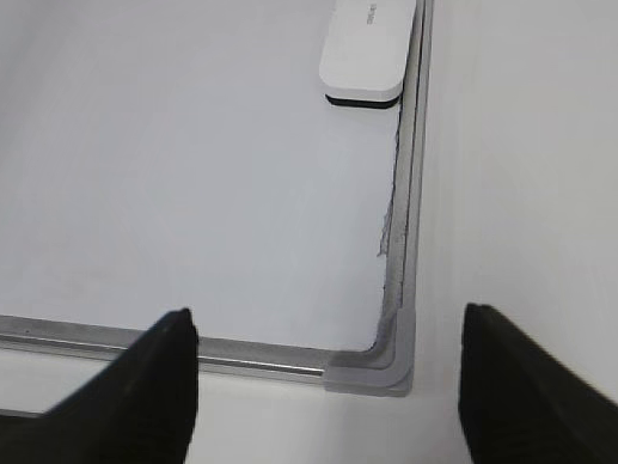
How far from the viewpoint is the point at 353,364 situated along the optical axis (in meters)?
0.32

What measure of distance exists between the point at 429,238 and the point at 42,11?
40.2 cm

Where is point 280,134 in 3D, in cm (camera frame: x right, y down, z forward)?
(-2.1, -7.0, 42.2)

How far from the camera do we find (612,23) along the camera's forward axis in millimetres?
454

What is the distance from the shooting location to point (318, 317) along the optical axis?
33.8cm

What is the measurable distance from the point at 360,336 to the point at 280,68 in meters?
0.23

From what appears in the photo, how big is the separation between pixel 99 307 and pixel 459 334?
214 mm

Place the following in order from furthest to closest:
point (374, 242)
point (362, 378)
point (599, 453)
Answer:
point (374, 242)
point (362, 378)
point (599, 453)

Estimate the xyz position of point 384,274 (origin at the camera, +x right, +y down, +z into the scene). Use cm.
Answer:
(4.5, 2.5, 34.9)

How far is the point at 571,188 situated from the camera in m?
0.38

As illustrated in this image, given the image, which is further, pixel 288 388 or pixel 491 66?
pixel 491 66

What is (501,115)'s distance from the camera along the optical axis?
416 mm

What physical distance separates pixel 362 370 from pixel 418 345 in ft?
0.13

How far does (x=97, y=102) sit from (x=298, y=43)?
0.16m

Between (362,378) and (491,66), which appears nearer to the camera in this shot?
(362,378)

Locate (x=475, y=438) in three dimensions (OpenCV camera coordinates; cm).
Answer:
(3.2, 3.9, 11.1)

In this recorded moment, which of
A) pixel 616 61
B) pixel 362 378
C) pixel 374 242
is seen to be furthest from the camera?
pixel 616 61

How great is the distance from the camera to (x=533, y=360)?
0.311 feet

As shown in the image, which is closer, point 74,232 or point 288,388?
point 288,388

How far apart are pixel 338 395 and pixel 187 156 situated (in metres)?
0.20

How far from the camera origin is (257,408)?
12.70 inches

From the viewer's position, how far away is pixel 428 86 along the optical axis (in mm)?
438

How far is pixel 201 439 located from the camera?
0.32 metres
